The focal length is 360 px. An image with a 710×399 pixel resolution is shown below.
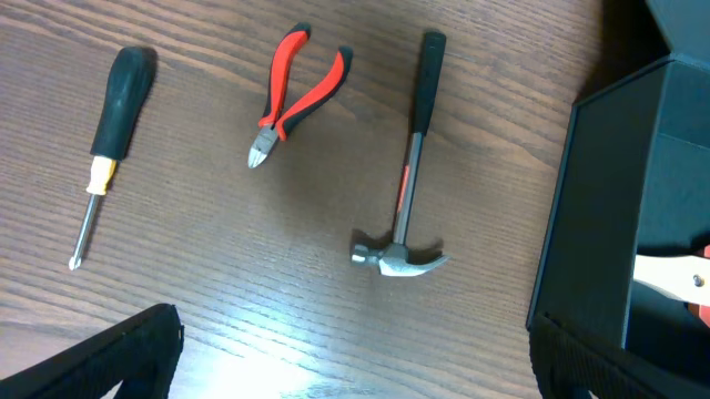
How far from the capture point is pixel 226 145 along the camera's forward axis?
25.5 cm

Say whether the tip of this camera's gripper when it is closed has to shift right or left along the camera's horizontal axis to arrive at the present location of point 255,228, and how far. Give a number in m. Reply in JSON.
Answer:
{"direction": "left", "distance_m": 0.070}

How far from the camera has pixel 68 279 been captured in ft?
0.773

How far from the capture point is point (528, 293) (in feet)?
0.875

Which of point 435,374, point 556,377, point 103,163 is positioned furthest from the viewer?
point 435,374

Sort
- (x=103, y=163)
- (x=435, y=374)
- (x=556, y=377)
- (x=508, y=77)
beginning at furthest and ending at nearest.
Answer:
(x=508, y=77)
(x=435, y=374)
(x=103, y=163)
(x=556, y=377)

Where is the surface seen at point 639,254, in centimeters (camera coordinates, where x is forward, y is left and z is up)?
(27.6, -21.8, -4.2)

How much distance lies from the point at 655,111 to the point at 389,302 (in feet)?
0.658

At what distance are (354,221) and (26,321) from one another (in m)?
0.223

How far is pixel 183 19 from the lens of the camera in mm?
261

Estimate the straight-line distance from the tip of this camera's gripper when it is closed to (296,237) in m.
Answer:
0.164

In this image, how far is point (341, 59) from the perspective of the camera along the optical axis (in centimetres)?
25.7

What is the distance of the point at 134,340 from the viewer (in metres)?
0.077

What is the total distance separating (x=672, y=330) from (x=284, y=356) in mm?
293

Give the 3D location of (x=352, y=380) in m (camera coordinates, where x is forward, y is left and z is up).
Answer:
(0.248, 0.004, -0.125)

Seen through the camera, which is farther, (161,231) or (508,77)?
(508,77)

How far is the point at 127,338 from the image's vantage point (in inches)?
2.91

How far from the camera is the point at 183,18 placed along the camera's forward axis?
26.1 centimetres

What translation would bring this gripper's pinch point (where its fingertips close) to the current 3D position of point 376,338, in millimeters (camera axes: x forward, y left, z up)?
(157, -14, -64)

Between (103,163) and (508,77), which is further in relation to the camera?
(508,77)

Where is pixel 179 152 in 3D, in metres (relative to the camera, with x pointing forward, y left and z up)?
(0.251, 0.125, 0.033)

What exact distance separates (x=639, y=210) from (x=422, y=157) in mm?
135

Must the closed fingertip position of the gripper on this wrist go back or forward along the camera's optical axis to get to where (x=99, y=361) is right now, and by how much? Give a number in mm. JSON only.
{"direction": "back", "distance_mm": 29}

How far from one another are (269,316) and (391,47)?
0.712 feet

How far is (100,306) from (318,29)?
0.247 m

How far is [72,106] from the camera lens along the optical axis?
0.247 metres

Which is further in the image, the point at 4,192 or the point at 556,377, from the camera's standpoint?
the point at 4,192
